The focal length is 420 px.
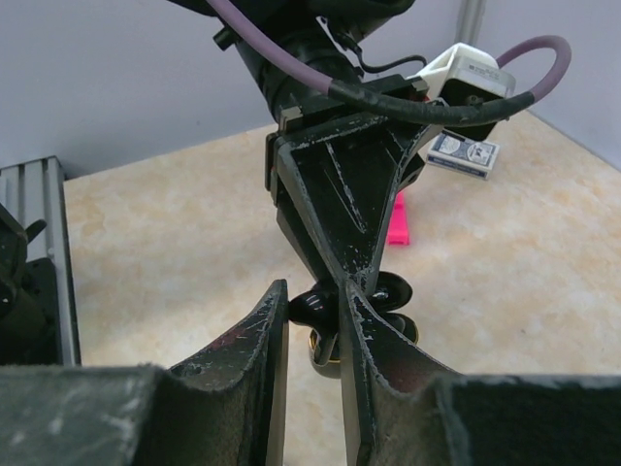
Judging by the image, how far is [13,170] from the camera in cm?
60.4

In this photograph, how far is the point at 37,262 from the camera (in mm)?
476

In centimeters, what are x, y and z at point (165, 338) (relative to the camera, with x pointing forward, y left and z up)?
(41.6, 14.2, -10.3)

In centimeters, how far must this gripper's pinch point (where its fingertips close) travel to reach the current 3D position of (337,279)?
4.6

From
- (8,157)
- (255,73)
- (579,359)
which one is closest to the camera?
(255,73)

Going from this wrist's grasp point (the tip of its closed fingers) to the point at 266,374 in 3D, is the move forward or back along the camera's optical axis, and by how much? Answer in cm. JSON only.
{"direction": "back", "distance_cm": 7.6}

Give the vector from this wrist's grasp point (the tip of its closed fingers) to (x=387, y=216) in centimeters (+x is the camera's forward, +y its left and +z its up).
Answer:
(5.6, -3.6, 2.9)

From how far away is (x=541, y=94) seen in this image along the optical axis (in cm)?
19.0

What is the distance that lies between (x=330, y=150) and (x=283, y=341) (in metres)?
0.132

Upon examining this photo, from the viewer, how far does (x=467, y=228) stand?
50.2cm

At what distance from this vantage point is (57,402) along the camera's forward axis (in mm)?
34

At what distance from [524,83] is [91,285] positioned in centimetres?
71.9

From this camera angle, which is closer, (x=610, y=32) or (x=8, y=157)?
(x=610, y=32)

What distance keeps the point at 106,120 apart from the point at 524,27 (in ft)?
2.197

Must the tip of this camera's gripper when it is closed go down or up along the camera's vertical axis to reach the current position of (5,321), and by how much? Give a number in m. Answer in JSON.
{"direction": "down", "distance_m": 0.053}

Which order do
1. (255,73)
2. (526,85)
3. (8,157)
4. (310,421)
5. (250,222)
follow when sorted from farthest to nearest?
(526,85) > (8,157) > (250,222) > (310,421) > (255,73)

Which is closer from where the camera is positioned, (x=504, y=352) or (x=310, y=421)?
(x=310, y=421)

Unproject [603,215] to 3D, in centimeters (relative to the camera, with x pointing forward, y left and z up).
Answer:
(51.1, -37.0, 2.3)

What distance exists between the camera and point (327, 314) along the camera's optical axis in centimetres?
11.1

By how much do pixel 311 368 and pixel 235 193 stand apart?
45.9 centimetres

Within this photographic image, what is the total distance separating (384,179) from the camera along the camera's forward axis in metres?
0.215

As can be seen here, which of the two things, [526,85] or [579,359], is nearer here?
[579,359]

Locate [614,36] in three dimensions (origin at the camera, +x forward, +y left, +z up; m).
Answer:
(0.544, -0.410, 0.265)

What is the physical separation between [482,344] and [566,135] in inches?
17.50

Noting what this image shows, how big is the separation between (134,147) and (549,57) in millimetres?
668

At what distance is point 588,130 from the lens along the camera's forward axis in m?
0.619

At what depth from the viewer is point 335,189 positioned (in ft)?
0.682
